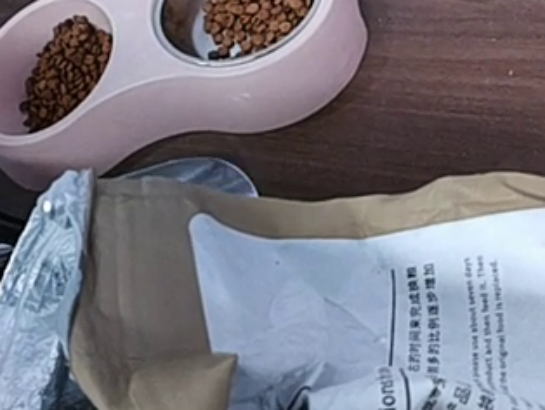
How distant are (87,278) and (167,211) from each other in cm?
3.2

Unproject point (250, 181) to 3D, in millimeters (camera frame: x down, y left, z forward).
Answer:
(-15, 14, 376)

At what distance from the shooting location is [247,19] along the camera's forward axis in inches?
15.65

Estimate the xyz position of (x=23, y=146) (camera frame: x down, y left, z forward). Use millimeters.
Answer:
(-39, 169, 374)

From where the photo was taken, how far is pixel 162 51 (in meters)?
0.370

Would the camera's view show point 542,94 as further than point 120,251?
Yes

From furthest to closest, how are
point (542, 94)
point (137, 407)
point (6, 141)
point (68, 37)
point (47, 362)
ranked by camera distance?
point (68, 37)
point (6, 141)
point (542, 94)
point (47, 362)
point (137, 407)

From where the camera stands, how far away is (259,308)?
141 mm

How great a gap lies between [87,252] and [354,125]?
0.267 meters

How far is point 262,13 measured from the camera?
1.286ft

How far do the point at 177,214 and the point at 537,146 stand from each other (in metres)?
0.269

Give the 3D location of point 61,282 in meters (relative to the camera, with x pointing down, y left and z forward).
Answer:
(0.018, 0.048, 0.128)

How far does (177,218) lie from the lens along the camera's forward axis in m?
0.151

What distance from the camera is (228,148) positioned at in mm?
392

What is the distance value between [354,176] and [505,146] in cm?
9.7

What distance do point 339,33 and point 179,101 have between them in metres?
0.112

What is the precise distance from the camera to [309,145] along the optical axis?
1.242ft

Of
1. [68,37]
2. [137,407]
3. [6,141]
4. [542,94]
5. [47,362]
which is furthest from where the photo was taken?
[68,37]

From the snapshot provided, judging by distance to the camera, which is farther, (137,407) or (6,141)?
(6,141)

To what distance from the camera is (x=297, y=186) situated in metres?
0.370

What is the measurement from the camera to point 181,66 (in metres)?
0.361

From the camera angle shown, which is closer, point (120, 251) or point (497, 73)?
point (120, 251)

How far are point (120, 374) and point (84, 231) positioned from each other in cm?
4.1
